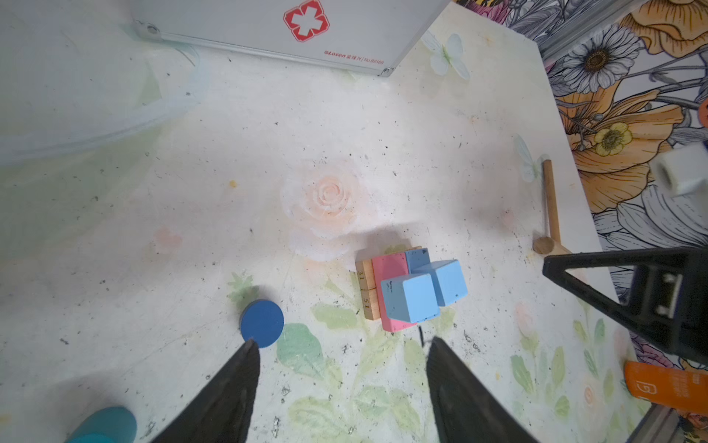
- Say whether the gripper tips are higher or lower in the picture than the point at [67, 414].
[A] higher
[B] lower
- [A] higher
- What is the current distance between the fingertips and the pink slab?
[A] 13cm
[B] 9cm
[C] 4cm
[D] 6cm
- [A] 13cm
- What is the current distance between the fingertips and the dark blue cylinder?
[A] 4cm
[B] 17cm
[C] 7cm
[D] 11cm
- [D] 11cm
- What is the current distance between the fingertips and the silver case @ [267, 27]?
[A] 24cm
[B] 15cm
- [A] 24cm
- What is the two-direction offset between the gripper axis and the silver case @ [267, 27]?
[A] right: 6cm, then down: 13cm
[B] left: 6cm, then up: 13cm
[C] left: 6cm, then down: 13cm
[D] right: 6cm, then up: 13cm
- [B] left: 6cm, then up: 13cm
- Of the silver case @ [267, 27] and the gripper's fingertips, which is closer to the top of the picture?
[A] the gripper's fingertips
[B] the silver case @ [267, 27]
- [B] the silver case @ [267, 27]
